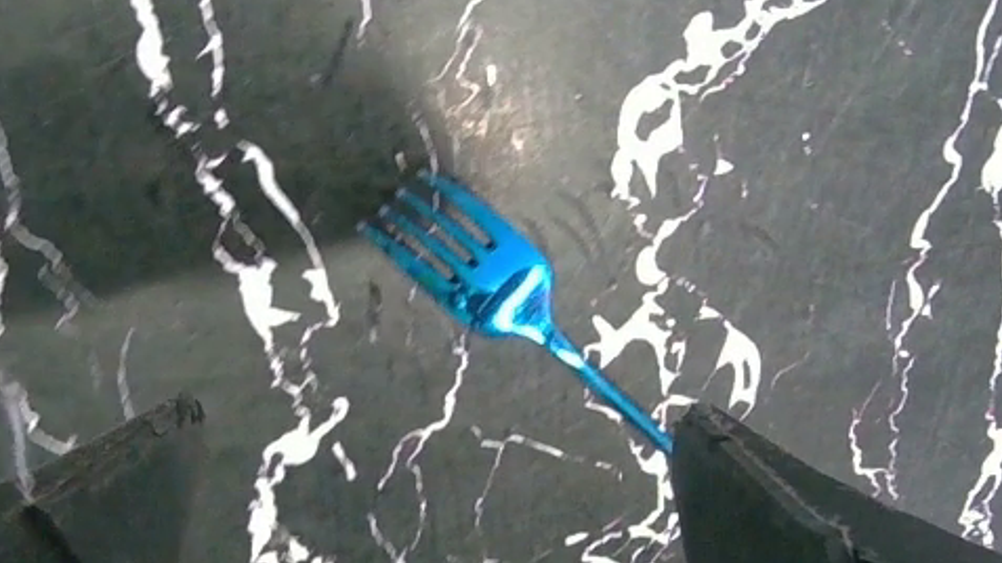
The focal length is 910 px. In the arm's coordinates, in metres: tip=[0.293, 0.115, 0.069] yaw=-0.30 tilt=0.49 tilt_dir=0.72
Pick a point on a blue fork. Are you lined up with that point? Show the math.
Blue fork: at (463, 253)
Going straight down, the gripper lands at: (370, 284)
Offset right in the picture ≈ 0.020 m
Offset up in the picture ≈ 0.006 m
Picture right, in the arm's axes = (cos(yaw), sin(yaw)) = (cos(-0.30), sin(-0.30)) = (0.955, -0.296)
Picture up, in the arm's axes = (-sin(yaw), cos(yaw)) = (0.296, 0.955)
Move = offset right · picture right + offset up · picture up = 0.020 · (0.955, -0.296) + 0.006 · (0.296, 0.955) = (0.021, 0.000) m
Target = tip + move = (0.293, 0.115) + (0.021, 0.000) = (0.314, 0.115) m
Length of the move = √(0.021² + 0.000²) = 0.021 m
Lined up (within 0.02 m)? 0.021 ≥ 0.02, so no
